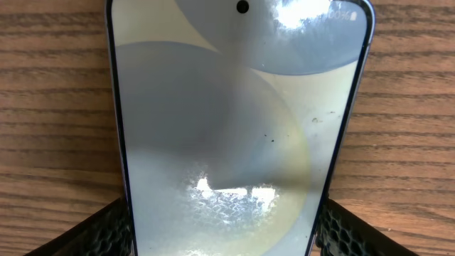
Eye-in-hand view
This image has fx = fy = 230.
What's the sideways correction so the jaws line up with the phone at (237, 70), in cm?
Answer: 0.4cm to the right
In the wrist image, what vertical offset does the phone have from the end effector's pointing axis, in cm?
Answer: 5.8cm up
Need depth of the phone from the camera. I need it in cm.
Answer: 6.7cm
